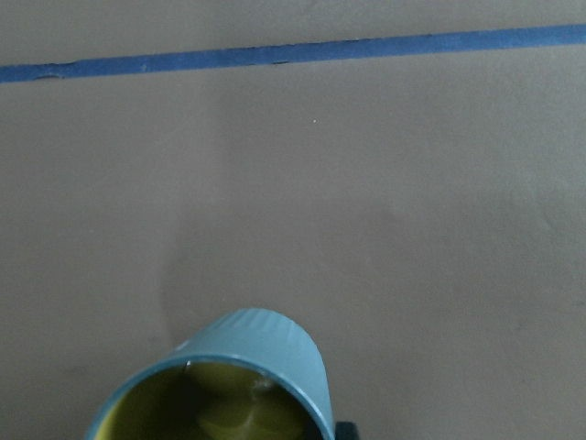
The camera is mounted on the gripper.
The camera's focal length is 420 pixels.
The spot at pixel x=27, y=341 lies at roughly 24.2 cm from the camera.
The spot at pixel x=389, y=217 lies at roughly 22.7 cm from the camera.
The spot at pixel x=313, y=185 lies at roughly 23.0 cm from the camera.
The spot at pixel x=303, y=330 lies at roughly 22.8 cm from the camera.
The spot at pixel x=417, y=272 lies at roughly 22.5 cm from the camera.
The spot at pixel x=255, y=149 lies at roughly 23.3 cm from the camera.
